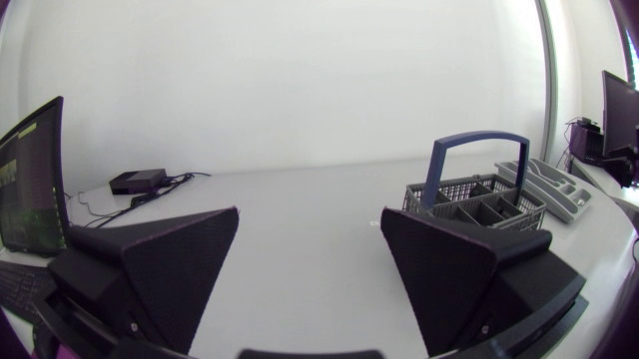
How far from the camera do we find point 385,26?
67.9 cm

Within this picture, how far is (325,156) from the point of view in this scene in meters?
0.810

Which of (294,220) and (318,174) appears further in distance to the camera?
(318,174)

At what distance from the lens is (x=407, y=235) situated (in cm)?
8.2

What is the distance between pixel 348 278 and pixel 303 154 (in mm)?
543

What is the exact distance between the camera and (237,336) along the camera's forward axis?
212 mm

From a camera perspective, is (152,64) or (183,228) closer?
(183,228)

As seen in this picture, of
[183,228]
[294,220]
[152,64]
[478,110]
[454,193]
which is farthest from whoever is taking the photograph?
[478,110]

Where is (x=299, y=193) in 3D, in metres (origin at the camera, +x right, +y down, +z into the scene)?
(-0.030, 0.085, 0.613)

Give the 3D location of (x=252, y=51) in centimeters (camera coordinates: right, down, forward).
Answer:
(-19.8, -38.0, 68.7)

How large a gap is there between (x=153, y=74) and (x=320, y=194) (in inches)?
30.45

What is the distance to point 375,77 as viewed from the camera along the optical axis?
73.5 cm

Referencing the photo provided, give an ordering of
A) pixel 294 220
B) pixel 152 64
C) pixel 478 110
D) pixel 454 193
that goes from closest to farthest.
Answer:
pixel 454 193 < pixel 294 220 < pixel 152 64 < pixel 478 110

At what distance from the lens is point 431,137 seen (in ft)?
2.656

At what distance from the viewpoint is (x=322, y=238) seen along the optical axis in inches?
16.33

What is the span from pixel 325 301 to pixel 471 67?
101.2cm

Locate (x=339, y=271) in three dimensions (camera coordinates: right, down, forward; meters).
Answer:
(0.047, 0.173, 0.328)

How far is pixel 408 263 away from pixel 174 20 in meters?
0.969

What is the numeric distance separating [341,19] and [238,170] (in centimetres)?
66.1

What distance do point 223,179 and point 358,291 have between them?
2.034 ft

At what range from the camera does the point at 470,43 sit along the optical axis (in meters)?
0.693

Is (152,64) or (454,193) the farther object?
(152,64)

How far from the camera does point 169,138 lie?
0.755 m
